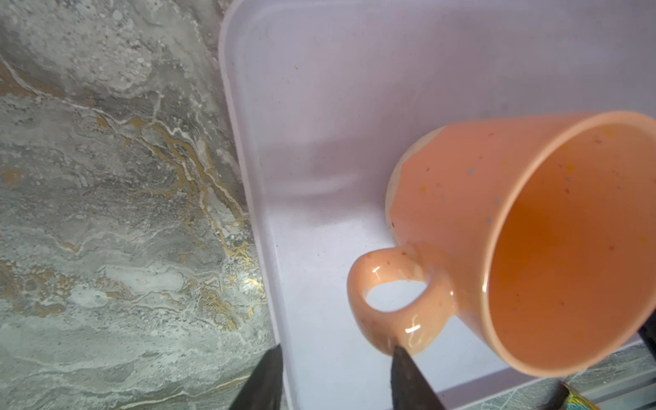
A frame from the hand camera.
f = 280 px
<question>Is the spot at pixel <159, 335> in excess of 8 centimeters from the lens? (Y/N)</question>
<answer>Y</answer>
